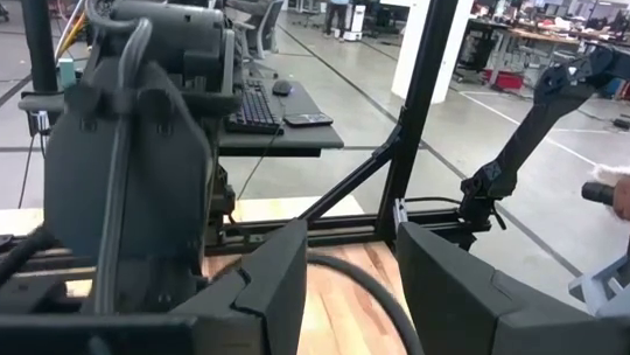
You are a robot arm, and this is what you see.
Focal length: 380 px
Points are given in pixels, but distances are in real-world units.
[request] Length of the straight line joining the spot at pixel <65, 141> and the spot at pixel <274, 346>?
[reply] ~12.3 centimeters.
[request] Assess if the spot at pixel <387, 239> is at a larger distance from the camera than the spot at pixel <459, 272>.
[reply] Yes.
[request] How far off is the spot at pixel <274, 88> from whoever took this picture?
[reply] ~133.4 centimeters.
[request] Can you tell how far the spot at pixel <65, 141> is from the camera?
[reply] ~14.1 centimeters.
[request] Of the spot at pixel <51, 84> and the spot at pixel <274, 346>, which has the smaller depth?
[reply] The spot at pixel <274, 346>.
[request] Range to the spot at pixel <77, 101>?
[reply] ~13.9 centimeters.
